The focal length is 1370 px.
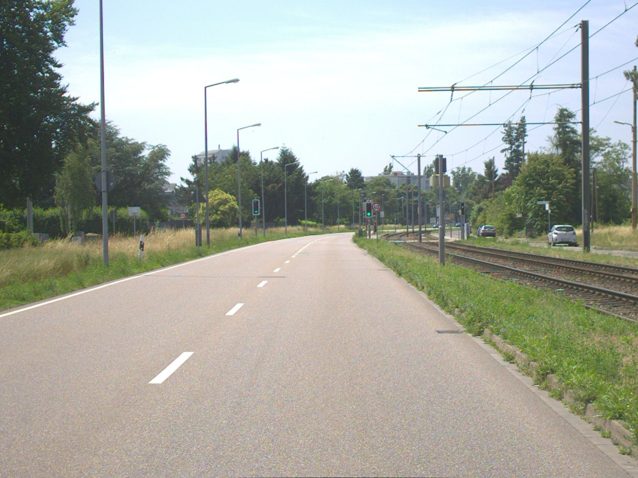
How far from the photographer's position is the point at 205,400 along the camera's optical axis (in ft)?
36.6

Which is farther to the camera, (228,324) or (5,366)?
(228,324)

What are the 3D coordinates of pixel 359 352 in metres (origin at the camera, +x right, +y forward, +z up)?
(0.45, 15.20, -1.26)

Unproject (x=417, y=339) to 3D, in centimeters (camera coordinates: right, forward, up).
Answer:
(120, 1658, -121)

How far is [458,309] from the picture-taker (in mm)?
21352

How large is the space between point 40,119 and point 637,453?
58308mm

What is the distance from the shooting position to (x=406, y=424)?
9.92 m

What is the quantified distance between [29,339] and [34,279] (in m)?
10.6

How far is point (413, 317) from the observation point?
20.0 metres

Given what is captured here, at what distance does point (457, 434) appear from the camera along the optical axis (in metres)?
9.49

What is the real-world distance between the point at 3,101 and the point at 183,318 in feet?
167

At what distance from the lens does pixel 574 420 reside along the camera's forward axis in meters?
10.1

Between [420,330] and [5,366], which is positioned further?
[420,330]

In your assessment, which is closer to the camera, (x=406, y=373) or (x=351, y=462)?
(x=351, y=462)

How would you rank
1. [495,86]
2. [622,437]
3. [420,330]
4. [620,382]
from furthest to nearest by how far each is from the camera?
1. [495,86]
2. [420,330]
3. [620,382]
4. [622,437]

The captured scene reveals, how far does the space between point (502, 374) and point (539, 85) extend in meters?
48.4

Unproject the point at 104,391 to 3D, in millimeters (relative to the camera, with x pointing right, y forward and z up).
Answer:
(-1834, 11714, -1296)

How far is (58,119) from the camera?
212 ft

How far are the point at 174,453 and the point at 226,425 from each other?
110cm

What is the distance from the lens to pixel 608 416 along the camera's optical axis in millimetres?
9620

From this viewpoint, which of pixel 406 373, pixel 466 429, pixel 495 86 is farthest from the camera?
pixel 495 86

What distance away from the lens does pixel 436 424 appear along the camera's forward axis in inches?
388

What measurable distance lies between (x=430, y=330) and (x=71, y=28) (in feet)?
175
